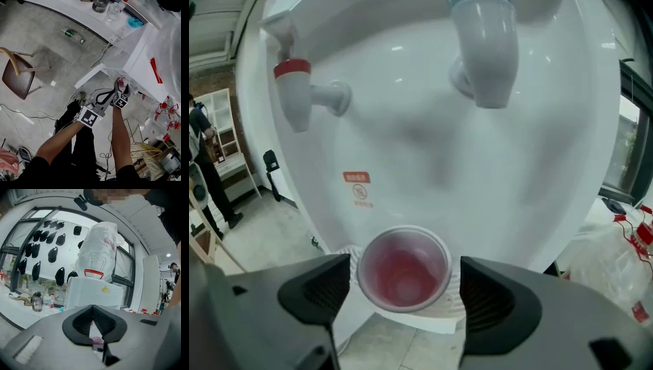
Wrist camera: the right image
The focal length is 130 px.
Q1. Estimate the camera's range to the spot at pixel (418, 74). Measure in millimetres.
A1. 78mm

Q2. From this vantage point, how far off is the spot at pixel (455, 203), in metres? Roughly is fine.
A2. 0.11m

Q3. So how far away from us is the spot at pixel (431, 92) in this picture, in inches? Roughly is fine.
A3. 3in

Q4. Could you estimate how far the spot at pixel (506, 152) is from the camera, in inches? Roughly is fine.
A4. 3in

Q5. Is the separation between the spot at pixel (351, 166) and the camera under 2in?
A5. No

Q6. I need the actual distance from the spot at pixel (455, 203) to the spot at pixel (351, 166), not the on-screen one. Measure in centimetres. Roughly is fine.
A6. 11cm

